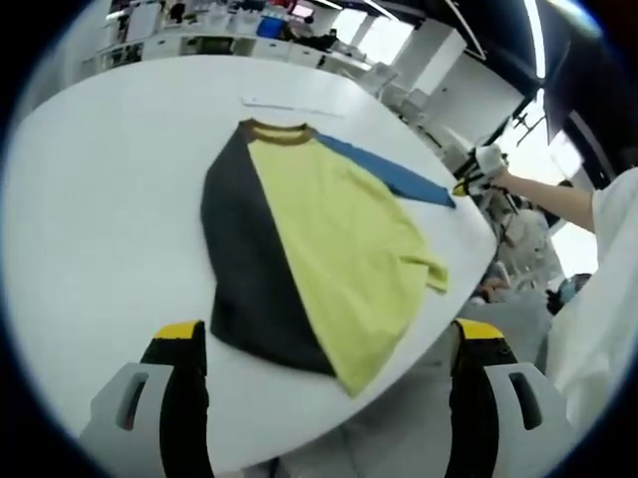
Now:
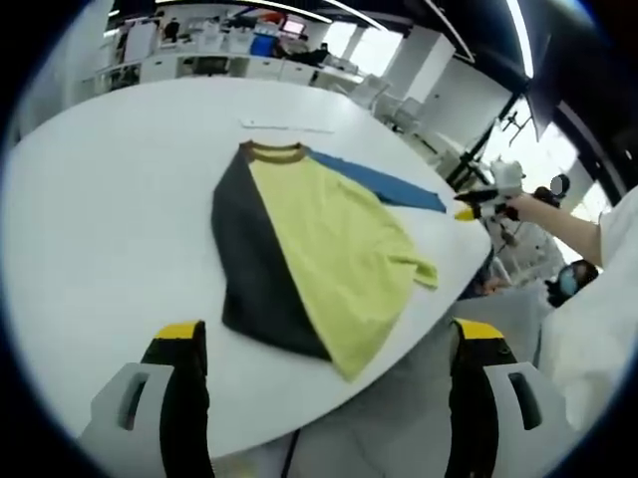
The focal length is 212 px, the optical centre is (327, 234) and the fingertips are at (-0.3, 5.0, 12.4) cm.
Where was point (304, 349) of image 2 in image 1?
[304, 364]
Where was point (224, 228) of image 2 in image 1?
[217, 216]
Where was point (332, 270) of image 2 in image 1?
[337, 269]
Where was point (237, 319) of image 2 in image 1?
[228, 329]
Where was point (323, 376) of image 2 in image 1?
[325, 392]
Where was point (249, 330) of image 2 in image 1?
[242, 341]
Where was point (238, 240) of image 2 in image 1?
[232, 232]
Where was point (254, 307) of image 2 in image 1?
[249, 312]
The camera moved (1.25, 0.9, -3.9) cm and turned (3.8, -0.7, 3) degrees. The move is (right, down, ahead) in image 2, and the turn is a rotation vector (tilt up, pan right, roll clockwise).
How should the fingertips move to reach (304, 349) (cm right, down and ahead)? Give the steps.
In image 1: (304, 364)
Lens distortion: too large to triangulate
Depth ≈ 19.9 cm
Right of the camera ≈ -2.5 cm
Down from the camera ≈ 12.1 cm
From the fingertips = (right, down, depth) - fingertips = (-2.5, 12.1, 19.9) - (-0.3, 5.0, 12.4) = (-2.2, 7.1, 7.5) cm
Is that point where the fingertips would close? no
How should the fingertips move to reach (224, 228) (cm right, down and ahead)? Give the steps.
In image 1: (217, 216)
Lens distortion: small
Without the rotation = (217, 216) rotated by (-3.8, 0.7, -3) degrees = (220, 236)
Shift in y = 236 - 228 = 8 px, too small to triangulate
Depth ≈ 24.4 cm
Right of the camera ≈ -13.0 cm
Down from the camera ≈ -0.7 cm
From the fingertips = (right, down, depth) - fingertips = (-13.0, -0.7, 24.4) - (-0.3, 5.0, 12.4) = (-12.7, -5.7, 12.0) cm
Is that point where the fingertips would close? no
